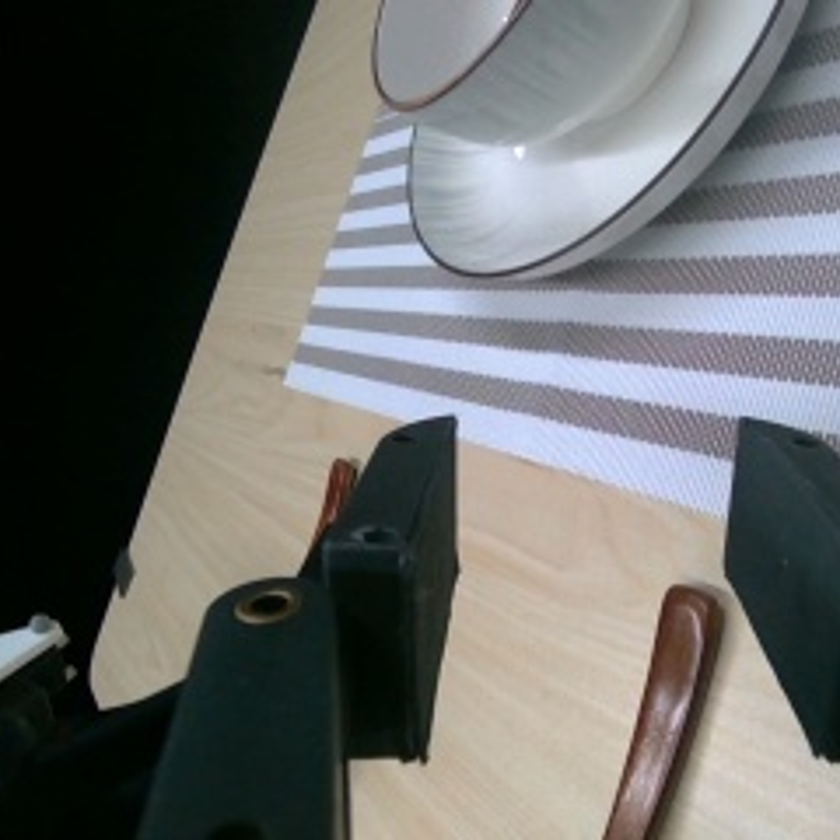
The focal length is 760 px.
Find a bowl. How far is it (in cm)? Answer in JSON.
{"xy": [502, 71], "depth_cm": 20.2}
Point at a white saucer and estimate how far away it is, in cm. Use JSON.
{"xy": [523, 208], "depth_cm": 27.4}
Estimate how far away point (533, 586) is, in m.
0.238
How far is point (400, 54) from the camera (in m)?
0.254
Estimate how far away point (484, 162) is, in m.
0.293
